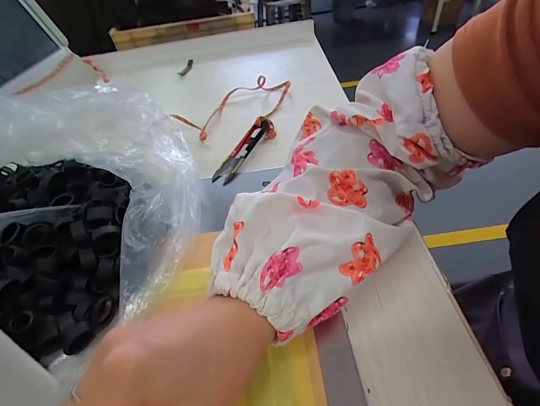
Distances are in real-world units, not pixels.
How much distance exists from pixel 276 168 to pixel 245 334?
0.651 feet

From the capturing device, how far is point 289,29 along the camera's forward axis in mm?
538

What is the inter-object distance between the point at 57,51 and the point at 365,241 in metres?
0.53

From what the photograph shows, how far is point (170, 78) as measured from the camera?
0.50 metres

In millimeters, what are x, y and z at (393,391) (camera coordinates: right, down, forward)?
(73, 110, 188)

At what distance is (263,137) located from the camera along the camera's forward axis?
14.58 inches

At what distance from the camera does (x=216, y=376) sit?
156 mm

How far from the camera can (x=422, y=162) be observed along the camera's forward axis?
223mm

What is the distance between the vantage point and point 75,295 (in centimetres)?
23.1

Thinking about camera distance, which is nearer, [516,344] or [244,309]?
[244,309]

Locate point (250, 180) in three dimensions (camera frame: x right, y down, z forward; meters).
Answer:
(-0.020, -0.023, 0.328)

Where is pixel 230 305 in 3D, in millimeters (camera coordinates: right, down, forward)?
(-22, 56, 175)

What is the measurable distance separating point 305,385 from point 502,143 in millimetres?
204

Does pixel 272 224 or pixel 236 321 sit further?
pixel 272 224

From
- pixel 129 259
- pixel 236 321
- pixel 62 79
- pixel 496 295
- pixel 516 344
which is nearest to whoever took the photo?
pixel 236 321

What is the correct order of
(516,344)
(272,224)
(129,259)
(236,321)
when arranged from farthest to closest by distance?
(516,344), (129,259), (272,224), (236,321)

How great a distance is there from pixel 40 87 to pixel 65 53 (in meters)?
0.07

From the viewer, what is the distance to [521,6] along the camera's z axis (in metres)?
0.17

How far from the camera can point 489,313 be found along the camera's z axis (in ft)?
1.18

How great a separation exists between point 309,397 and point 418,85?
0.21 m

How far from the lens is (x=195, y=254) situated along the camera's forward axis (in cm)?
26.4

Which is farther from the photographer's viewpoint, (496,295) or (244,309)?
(496,295)
